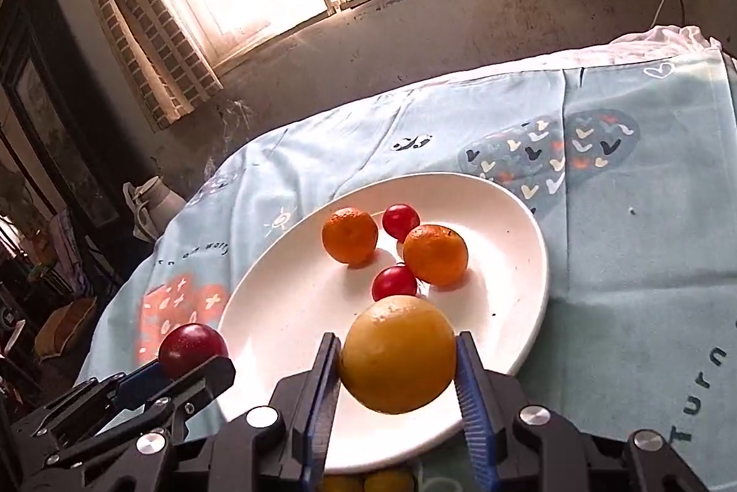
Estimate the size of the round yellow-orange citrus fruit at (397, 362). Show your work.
True span ~ 3.6 cm
Endpoints: (397, 295), (397, 414)
Apparent span = 414 - 295 = 119 px
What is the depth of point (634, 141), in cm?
27.2
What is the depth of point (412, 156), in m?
0.424
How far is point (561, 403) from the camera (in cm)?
17.7
